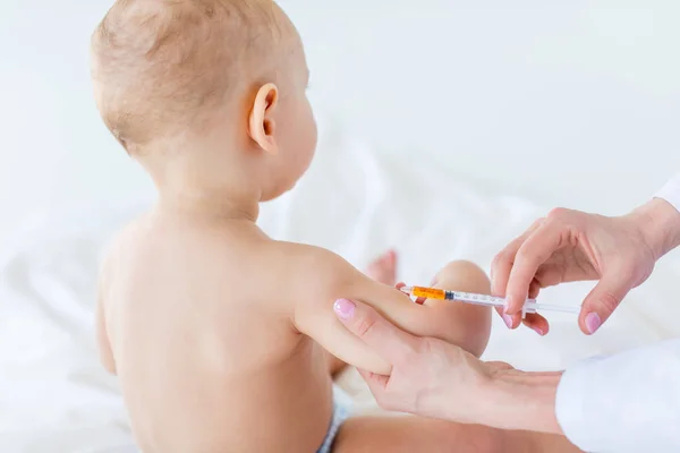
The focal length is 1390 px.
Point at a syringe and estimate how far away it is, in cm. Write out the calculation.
Location: (481, 300)
Edges: (399, 289), (578, 312)
Span in the image = sqrt((578 - 399)^2 + (312 - 289)^2) = 180 px
Actual span: about 13.0 cm
Depth = focal length * actual span / span in the image = 1390 * 13.0 / 180 = 100.4 cm
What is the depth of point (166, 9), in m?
0.93
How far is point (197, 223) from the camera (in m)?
0.97
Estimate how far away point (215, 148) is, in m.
0.96
